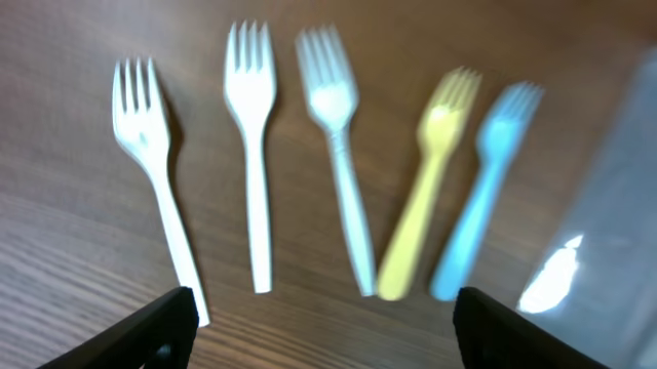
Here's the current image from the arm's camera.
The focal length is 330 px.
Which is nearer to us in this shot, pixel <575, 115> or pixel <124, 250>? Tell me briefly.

pixel <124, 250>

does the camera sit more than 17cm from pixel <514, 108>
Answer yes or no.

yes

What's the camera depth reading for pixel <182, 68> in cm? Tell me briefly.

19.5cm or so.

